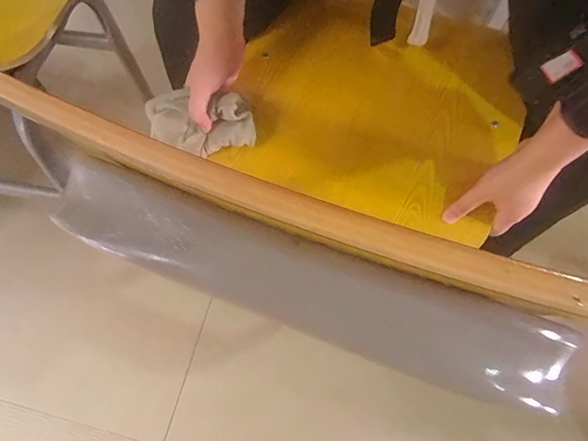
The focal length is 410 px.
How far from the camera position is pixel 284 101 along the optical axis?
1.797 feet

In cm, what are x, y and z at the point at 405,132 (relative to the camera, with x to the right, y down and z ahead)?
(14.2, -11.3, 53.1)

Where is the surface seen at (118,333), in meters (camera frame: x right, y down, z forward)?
(-0.379, 0.244, 0.864)

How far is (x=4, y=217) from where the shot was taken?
3.043ft

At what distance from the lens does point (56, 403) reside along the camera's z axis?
30.16 inches

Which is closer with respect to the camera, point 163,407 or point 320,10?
point 320,10

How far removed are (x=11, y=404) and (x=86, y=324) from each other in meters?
0.190

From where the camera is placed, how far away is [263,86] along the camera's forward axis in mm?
550

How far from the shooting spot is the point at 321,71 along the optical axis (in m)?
0.564

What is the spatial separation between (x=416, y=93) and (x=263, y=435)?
672 millimetres

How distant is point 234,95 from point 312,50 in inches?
6.22

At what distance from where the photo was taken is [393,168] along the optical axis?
20.34 inches

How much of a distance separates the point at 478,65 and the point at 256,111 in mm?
311

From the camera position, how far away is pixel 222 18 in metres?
0.447

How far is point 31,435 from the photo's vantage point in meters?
0.736

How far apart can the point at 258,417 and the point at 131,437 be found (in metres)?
0.238

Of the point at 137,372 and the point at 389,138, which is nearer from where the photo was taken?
the point at 389,138

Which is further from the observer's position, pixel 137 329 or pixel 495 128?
pixel 137 329

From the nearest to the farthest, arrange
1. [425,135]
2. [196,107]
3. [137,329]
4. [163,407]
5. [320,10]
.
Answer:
1. [196,107]
2. [425,135]
3. [320,10]
4. [163,407]
5. [137,329]

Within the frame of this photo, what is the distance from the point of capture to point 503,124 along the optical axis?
51.9 centimetres

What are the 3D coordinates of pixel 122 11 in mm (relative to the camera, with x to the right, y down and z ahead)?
(-636, -772, 1486)

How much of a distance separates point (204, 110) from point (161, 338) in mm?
558

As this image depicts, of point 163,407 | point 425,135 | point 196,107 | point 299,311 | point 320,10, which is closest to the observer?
point 299,311
